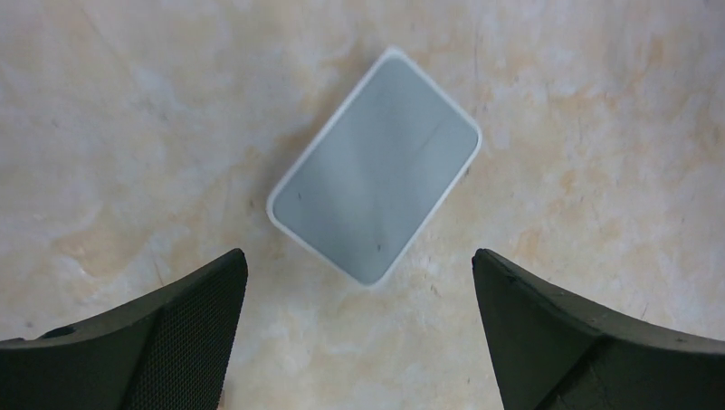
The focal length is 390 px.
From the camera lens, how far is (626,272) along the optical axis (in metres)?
0.264

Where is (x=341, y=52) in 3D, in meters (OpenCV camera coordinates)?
(-0.011, -0.079, 0.204)

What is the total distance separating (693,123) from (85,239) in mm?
380

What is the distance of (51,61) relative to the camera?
16.9cm

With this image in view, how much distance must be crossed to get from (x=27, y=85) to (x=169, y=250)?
0.092 m

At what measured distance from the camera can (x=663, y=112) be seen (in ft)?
0.873

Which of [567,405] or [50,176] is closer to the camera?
[567,405]

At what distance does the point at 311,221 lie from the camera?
0.182m

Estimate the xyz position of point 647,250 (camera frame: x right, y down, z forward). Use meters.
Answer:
(0.197, 0.031, 0.268)

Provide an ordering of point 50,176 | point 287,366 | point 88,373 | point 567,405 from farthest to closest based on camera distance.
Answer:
point 287,366, point 50,176, point 567,405, point 88,373

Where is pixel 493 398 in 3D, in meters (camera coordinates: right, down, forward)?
(0.081, 0.120, 0.239)

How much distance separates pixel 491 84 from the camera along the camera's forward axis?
22.9 cm

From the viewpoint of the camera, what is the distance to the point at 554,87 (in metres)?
0.241

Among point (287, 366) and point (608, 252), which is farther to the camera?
point (608, 252)

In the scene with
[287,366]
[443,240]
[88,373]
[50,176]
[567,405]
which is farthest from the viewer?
[443,240]

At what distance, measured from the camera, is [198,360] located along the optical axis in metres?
0.103

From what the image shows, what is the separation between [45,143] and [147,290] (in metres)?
0.079

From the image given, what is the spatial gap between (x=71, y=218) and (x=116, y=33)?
86 mm

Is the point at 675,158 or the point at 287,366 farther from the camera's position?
the point at 675,158

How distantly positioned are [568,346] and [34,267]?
0.686 ft

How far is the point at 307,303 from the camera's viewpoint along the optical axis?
0.672 feet

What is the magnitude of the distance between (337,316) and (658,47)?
0.275 m

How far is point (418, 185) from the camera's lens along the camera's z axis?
19.5 centimetres
